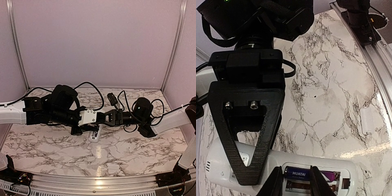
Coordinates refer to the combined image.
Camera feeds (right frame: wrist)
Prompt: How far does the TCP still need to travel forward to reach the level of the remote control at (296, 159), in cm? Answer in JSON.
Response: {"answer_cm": 1.5}

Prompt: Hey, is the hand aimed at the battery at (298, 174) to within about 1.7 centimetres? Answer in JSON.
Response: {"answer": true}

